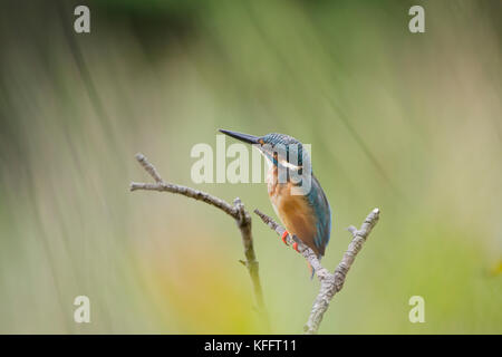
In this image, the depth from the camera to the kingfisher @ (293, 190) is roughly 63 cm.
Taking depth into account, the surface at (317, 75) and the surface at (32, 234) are 31 cm apart.
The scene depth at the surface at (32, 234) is 65 cm.
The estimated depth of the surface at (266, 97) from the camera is 71 cm.
